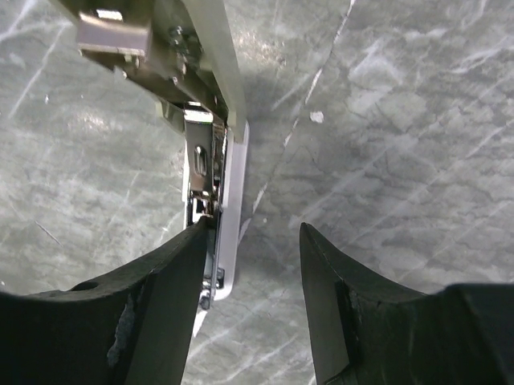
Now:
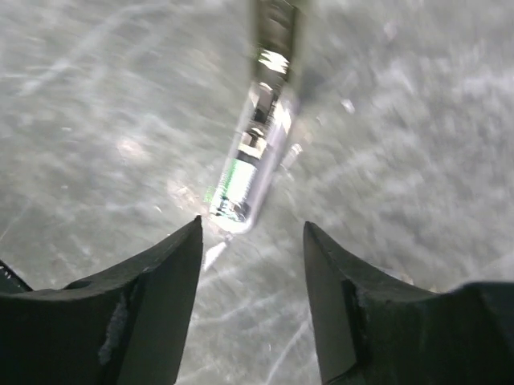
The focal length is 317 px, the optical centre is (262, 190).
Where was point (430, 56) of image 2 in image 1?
[418, 28]
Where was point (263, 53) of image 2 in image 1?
[182, 112]
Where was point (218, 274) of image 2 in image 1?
[210, 339]
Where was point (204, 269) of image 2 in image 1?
[194, 338]
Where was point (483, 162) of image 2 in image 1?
[500, 158]
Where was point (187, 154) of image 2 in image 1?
[133, 219]
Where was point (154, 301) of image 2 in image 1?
on the gripper
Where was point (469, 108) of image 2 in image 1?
[478, 92]
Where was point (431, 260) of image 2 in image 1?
[448, 280]
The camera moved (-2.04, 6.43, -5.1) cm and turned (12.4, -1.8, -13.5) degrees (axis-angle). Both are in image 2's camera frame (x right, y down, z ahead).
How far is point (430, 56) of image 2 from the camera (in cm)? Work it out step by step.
Same point in image 1: (418, 28)
Lens distortion: small
Without the rotation = (418, 28) rotated by (-12.4, 1.8, 13.5) degrees = (443, 143)
Parallax in y = 143 - 56 = 87 px
Pixels from centre = 143 - 190 = -47 px
Depth = (focal length * move down - pixels from centre * move ahead) / parallax = (317 * 6.43 - (-47) * (-5.1)) / 87 = (2038.31 - 239.7) / 87 = 1798.61 / 87 = 20.7 cm
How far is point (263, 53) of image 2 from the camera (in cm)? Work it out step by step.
Same point in image 1: (182, 112)
Lens distortion: small
Without the rotation = (182, 112) rotated by (-12.4, 1.8, 13.5) degrees = (207, 167)
Parallax in y = 167 - 53 = 114 px
Pixels from centre = 167 - 190 = -23 px
Depth = (focal length * move down - pixels from centre * move ahead) / parallax = (317 * 6.43 - (-23) * (-5.1)) / 114 = (2038.31 - 117.3) / 114 = 1921.01 / 114 = 16.9 cm
